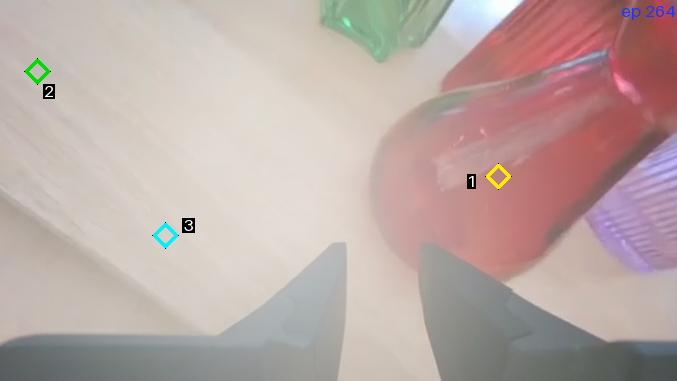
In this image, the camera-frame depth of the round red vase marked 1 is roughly 10.4 centimeters.
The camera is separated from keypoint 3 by 11.3 centimeters.
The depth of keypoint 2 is 11.5 centimeters.
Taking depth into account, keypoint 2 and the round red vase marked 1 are 13.7 centimeters apart.
